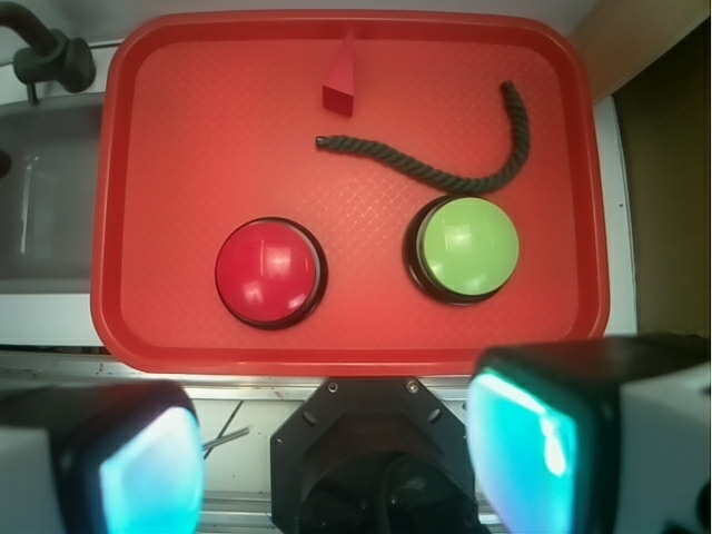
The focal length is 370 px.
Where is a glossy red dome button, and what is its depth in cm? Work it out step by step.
Location: (269, 273)
Endpoints: (231, 234), (310, 313)
Apparent span = sqrt((310 - 231)**2 + (313 - 234)**2) = 112 px
Physical span ~ 8.1 cm
Distance from the camera = focal length * physical span / apparent span = 370 * 8.1 / 112 = 26.8 cm
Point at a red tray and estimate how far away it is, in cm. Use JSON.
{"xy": [167, 122], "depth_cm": 30.3}
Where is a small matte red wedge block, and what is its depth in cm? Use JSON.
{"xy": [340, 82], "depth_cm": 28.1}
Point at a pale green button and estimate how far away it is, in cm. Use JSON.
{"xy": [465, 247], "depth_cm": 26.1}
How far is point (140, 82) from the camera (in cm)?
30.7
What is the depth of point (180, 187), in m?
0.298
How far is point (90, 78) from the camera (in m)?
0.311
